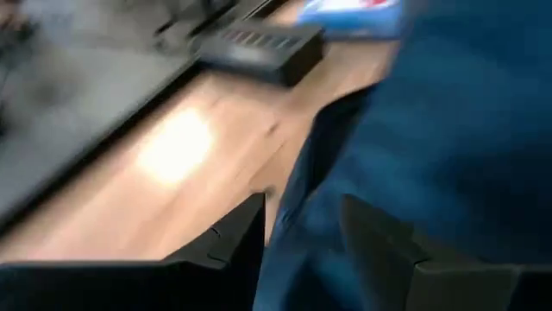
Determine whether the spot at (x=92, y=91) is located at a distance greater than 1.5 m from the camera.
Answer: yes
the spot at (x=210, y=23) vs the spot at (x=50, y=123), which is further away
Reply in plain English.
Answer: My answer is the spot at (x=210, y=23).
I'm trying to tell which is farther from the camera, the spot at (x=138, y=47) or the spot at (x=16, y=244). Reply in plain English.
Answer: The spot at (x=138, y=47) is further.
Can you tell if the spot at (x=116, y=253) is closer to the camera than the spot at (x=241, y=82)?
Answer: yes
